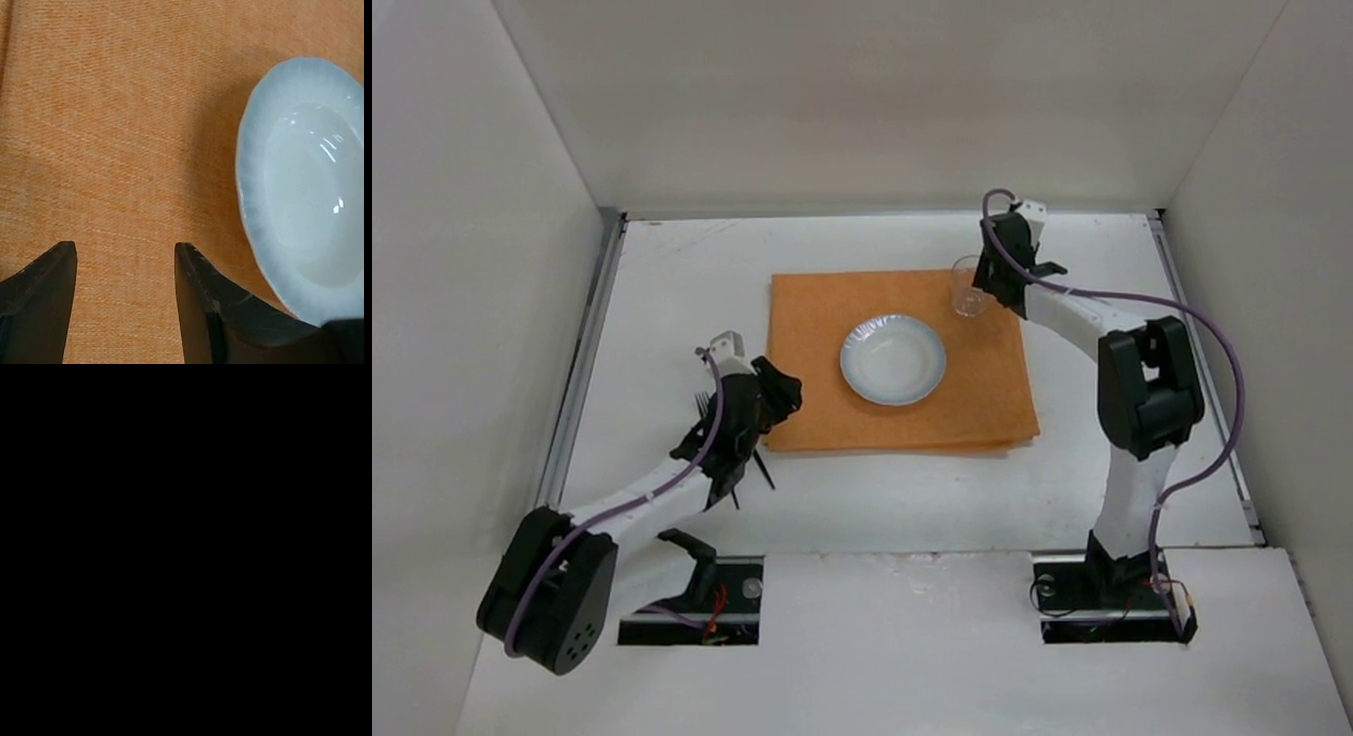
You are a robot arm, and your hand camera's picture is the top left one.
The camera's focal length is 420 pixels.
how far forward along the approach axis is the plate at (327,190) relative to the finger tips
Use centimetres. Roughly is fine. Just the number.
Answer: 12
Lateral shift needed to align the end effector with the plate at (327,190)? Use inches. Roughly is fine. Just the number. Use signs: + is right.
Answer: +6
